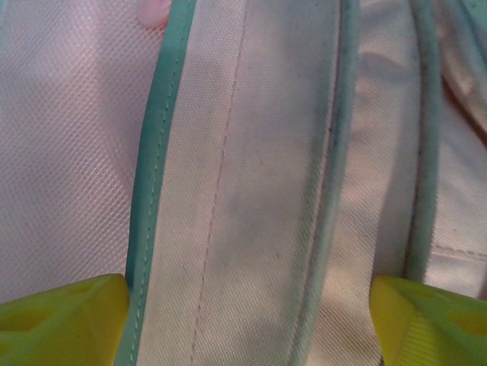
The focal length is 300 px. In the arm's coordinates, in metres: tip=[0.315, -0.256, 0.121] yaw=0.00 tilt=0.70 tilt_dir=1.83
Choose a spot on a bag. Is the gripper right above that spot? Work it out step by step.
Bag: pixel (243, 191)
Where the gripper would land: (249, 290)
Offset right in the picture: about -0.001 m
Offset up in the picture: about 0.031 m
Picture right, in the arm's axes = (cos(yaw), sin(yaw)) = (cos(0.00), sin(0.00)) = (1.000, 0.000)
Picture up, in the arm's axes = (-sin(yaw), cos(yaw)) = (0.000, 1.000)
Move = offset right * picture right + offset up * picture up = -0.001 * (1.000, 0.000) + 0.031 * (0.000, 1.000) = (-0.001, 0.031) m
Goal = tip + move = (0.315, -0.256) + (-0.001, 0.031) = (0.314, -0.225) m
Distance to move = sqrt((-0.001)^2 + 0.031^2) = 0.031 m
Lined up (within 0.02 m)? 0.031 >= 0.02, so no
